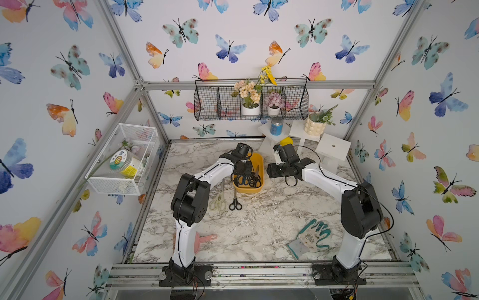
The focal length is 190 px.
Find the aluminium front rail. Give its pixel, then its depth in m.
(394, 275), 0.766 m
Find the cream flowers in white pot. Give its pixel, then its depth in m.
(250, 93), 0.823 m
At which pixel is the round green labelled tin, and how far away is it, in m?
(128, 163), 0.644 m
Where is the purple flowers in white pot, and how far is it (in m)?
(274, 101), 0.897 m
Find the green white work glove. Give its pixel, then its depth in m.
(307, 240), 0.828 m
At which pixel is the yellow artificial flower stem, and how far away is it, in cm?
(267, 73), 83.3 cm
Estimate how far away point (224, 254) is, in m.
0.811
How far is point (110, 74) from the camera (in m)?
0.783
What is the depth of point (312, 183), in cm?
64.2
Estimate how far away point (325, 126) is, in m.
0.896
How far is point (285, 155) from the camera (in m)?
0.750
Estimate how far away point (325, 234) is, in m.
0.842
